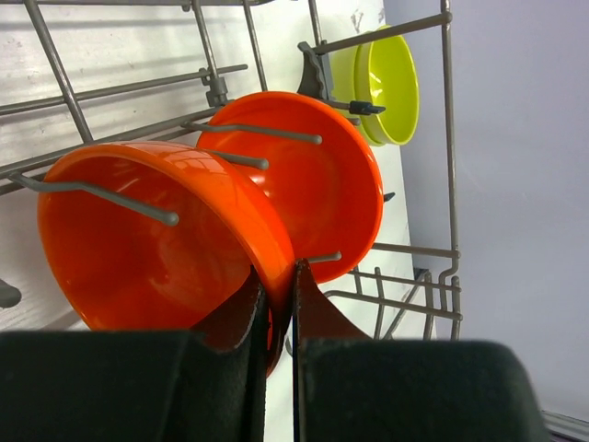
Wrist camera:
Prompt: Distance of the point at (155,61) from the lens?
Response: 0.224 m

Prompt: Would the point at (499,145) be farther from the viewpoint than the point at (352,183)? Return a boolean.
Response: True

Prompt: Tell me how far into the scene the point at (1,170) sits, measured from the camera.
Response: 0.146 m

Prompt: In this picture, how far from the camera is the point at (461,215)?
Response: 0.626 m

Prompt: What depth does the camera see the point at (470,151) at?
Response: 0.572 m

